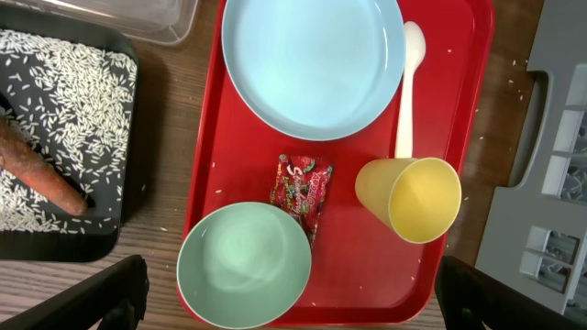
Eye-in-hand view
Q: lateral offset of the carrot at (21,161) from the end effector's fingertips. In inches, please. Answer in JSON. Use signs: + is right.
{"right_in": -8.4}
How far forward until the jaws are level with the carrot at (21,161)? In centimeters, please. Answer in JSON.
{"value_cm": 13.7}
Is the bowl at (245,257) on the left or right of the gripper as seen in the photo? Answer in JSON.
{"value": "left"}
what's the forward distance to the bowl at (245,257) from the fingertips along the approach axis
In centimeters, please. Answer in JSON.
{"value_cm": 16.4}
